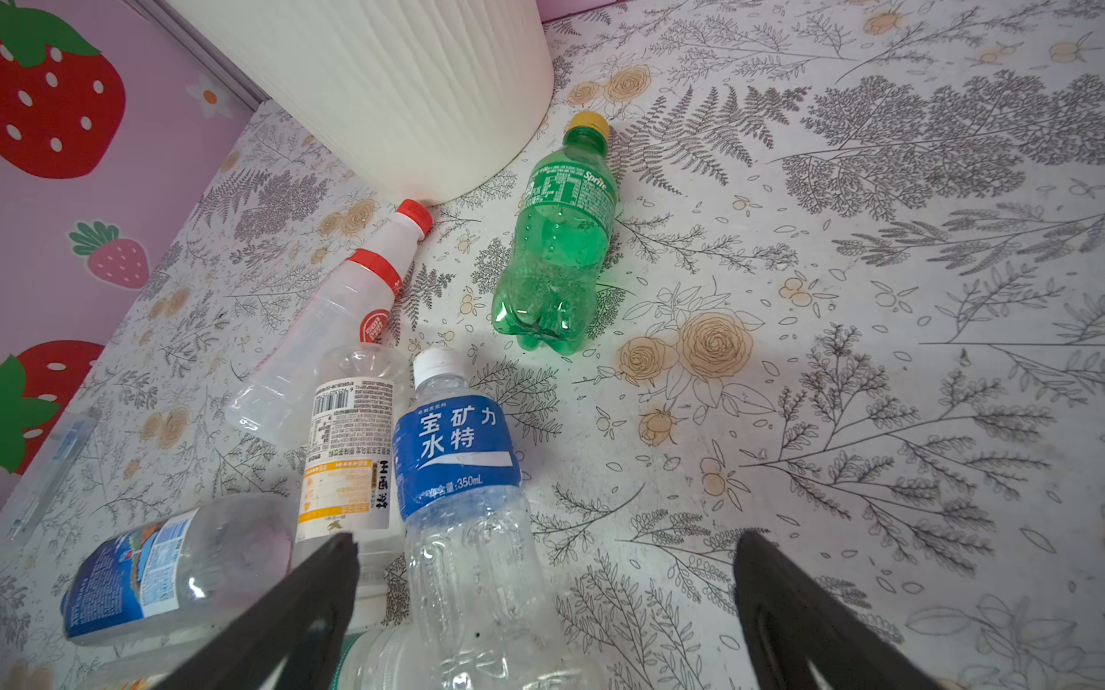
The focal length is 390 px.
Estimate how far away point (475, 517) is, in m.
0.177
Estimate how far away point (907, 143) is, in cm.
22.7
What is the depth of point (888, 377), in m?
0.186
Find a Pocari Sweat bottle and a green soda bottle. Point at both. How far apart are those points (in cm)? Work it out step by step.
Pocari Sweat bottle: pixel (481, 602), depth: about 15.9 cm
Green soda bottle: pixel (543, 310), depth: about 21.7 cm
Offset across the image: about 11.9 cm
Depth offset = 21.7 - 15.9 = 5.8 cm
Straight-line distance = sqrt(offset across the image^2 + depth offset^2) = sqrt(11.9^2 + 5.8^2) = 13.2 cm
